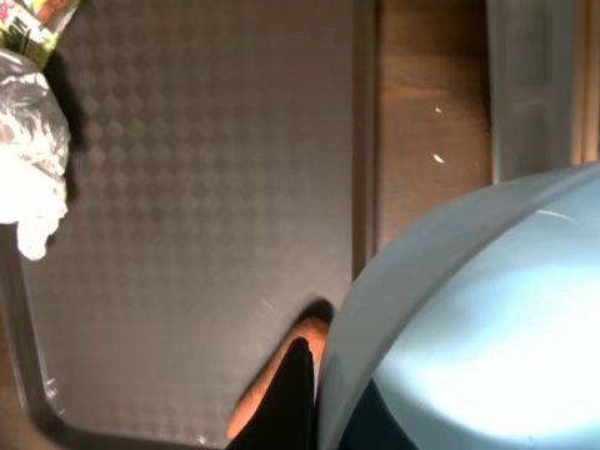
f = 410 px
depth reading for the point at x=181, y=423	34 cm
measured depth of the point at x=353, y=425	6 cm
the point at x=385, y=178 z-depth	26 cm
